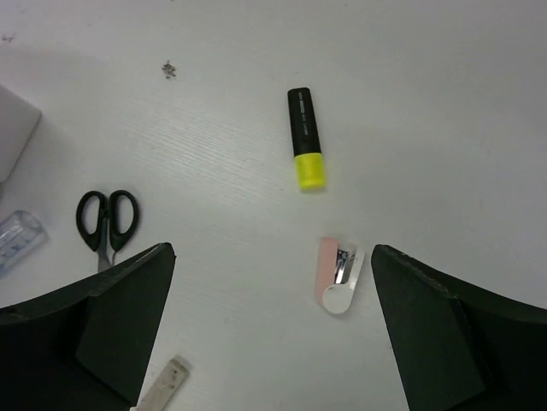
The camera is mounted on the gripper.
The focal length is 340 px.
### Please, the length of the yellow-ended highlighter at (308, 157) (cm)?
Around 10.4 cm long.

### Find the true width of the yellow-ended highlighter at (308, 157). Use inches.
Somewhere near 1.0 in.

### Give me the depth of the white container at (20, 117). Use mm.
342 mm or so.

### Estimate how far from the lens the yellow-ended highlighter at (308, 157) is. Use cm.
It's about 32.7 cm away.

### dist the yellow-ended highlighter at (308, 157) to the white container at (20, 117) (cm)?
roughly 29.8 cm

